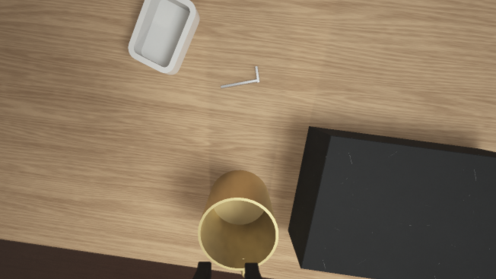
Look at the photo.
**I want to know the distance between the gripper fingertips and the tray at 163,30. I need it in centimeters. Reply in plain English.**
The tray at 163,30 is located 31.4 centimeters from the end effector's fingertips.

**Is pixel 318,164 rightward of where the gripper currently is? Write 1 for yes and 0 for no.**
1

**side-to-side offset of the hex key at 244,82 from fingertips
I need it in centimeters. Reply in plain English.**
The TCP must translate sideways to align with the hex key at 244,82, by 2.0 centimeters right.

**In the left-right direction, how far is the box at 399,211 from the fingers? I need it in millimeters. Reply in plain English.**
The arm's lateral step to align the jaws with the box at 399,211 is 193 millimeters right.

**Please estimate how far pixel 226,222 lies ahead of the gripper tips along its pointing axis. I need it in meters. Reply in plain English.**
Measured along the approach axis, the fingertips are short of pixel 226,222 by 0.217 meters.

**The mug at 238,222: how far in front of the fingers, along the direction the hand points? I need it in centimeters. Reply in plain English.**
The approach depth from the fingertips to the mug at 238,222 is about 21.9 centimeters.

